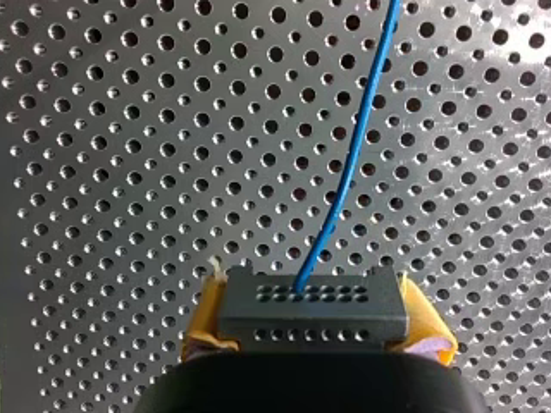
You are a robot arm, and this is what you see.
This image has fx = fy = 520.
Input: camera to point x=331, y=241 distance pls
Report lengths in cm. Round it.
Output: 33 cm
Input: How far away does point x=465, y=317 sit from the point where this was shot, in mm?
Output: 339 mm
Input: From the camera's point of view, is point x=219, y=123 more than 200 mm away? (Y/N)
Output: Y
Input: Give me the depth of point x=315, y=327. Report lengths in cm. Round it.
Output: 11 cm
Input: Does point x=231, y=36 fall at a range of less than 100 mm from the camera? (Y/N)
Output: N
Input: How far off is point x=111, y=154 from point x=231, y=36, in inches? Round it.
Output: 4 in
